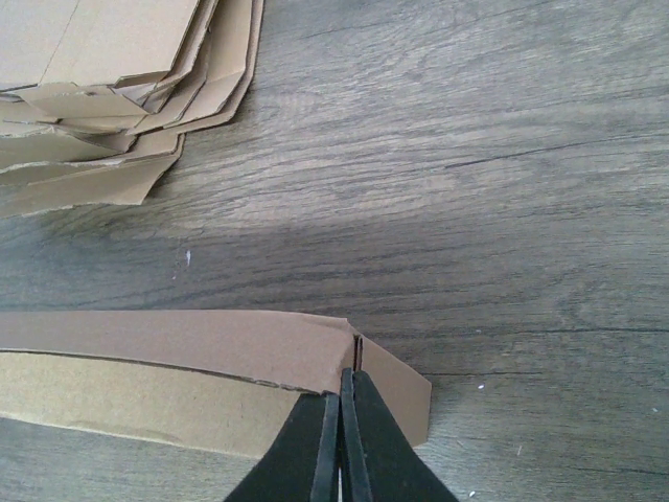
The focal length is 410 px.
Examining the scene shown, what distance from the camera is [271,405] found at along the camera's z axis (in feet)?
0.325

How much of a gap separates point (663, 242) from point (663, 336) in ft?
0.154

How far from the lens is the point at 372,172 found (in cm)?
26.9

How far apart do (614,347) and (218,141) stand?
0.964 feet

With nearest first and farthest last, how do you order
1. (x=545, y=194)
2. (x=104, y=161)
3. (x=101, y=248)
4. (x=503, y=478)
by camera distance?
(x=503, y=478) → (x=545, y=194) → (x=104, y=161) → (x=101, y=248)

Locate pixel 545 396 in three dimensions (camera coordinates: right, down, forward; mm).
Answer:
(103, 71, 195)

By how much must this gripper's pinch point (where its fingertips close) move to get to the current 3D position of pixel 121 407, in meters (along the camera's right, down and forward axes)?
(-0.062, 0.011, 0.021)

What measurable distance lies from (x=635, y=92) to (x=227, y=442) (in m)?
0.273

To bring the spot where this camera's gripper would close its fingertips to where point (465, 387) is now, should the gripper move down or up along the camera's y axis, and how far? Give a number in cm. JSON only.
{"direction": "down", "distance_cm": 3.6}

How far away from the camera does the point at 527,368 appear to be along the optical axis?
202 mm

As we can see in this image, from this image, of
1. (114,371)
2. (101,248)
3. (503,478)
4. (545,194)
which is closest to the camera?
(114,371)

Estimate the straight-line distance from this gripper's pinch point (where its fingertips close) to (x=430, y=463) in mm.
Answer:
138

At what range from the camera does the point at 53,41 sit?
16.73 inches

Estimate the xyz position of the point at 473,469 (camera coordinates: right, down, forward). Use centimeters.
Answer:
(6.8, 10.6, 19.6)

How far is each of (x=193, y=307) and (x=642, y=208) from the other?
27.2 cm

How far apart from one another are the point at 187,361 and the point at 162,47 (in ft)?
1.123

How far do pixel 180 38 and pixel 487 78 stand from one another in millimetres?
246

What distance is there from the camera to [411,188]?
0.839 feet

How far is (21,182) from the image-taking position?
32.3cm

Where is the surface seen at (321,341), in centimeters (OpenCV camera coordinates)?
(-0.3, 2.2, 10.1)

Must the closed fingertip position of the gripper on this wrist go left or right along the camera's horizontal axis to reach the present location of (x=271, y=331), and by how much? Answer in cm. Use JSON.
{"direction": "left", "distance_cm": 1.8}

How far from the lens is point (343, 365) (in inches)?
3.66

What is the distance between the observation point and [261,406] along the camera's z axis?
100mm

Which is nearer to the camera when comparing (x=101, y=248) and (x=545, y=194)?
(x=545, y=194)

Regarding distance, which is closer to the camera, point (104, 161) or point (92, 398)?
point (92, 398)

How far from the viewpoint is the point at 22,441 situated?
0.292 m

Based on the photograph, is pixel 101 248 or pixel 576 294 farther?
pixel 101 248
